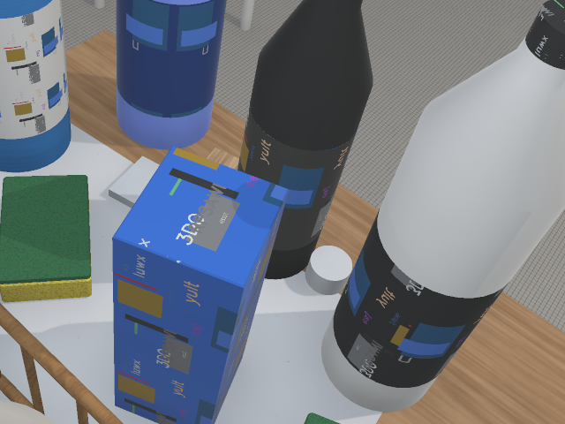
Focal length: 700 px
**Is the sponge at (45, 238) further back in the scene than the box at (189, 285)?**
Yes.

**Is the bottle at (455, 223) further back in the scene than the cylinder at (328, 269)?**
No.

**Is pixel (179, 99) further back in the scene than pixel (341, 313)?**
Yes.

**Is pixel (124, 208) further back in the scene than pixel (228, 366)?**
Yes.

